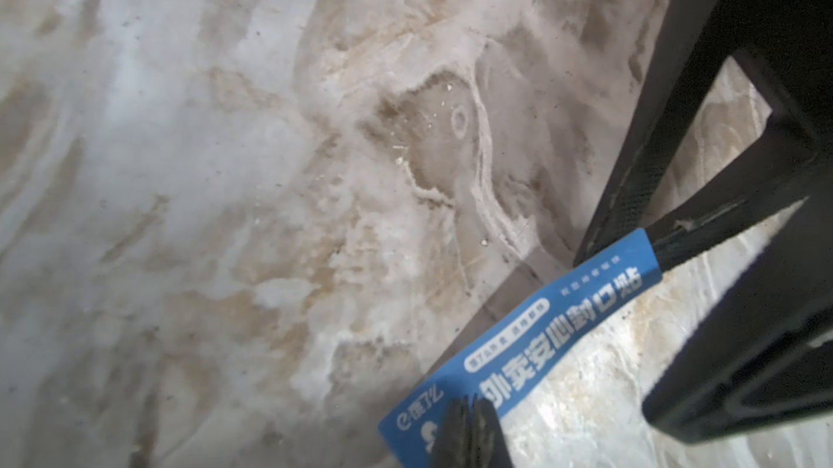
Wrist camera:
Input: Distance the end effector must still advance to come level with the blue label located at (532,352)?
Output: The blue label located at (532,352): 0.4 in.
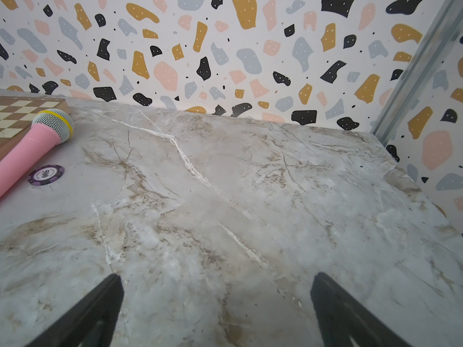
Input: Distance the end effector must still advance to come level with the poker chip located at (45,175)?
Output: The poker chip located at (45,175): 6.8 in.
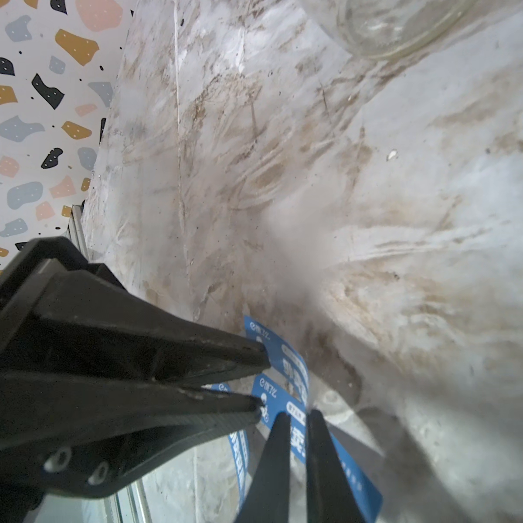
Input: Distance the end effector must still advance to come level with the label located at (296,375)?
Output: The label located at (296,375): 1.3 in.
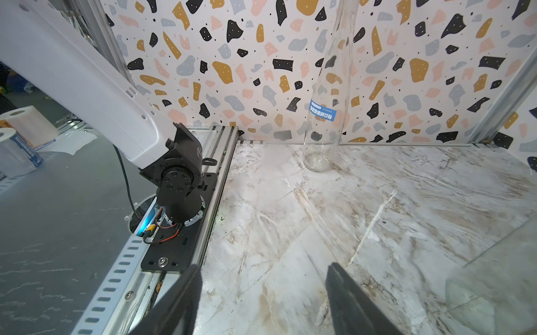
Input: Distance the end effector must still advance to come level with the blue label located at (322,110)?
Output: The blue label located at (322,110): 11.5 in.
